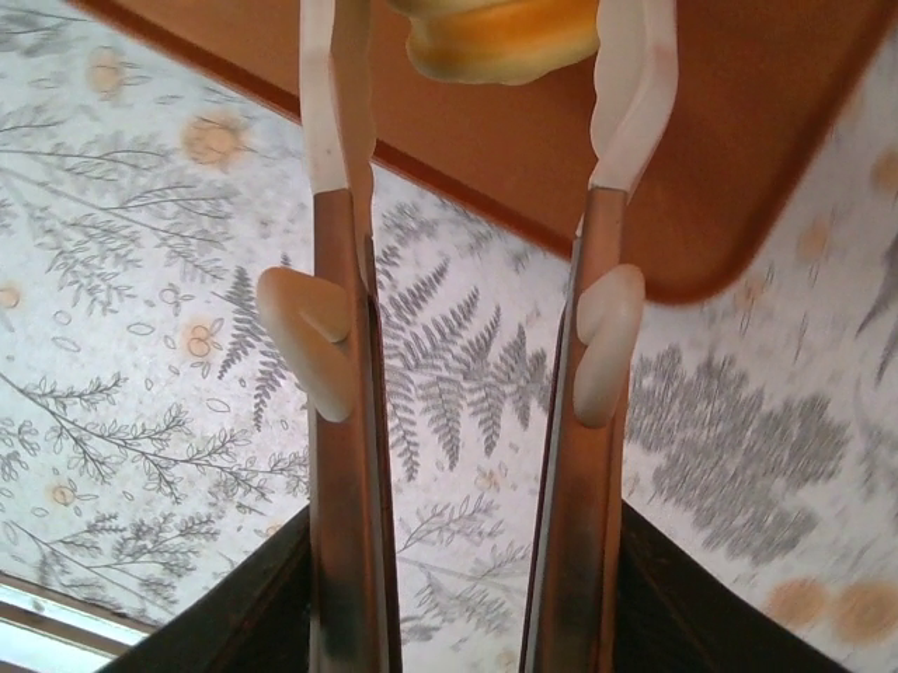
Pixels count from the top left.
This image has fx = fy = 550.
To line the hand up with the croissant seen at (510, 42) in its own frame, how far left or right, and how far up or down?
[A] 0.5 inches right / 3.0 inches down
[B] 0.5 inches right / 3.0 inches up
B
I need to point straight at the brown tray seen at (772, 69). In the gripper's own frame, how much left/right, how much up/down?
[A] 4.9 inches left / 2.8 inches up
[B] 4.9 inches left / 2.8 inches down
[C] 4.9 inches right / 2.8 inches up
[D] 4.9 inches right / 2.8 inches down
C
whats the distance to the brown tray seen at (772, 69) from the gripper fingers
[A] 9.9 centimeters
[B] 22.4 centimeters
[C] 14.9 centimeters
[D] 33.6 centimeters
B
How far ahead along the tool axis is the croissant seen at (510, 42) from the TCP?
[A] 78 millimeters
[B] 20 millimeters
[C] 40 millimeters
A
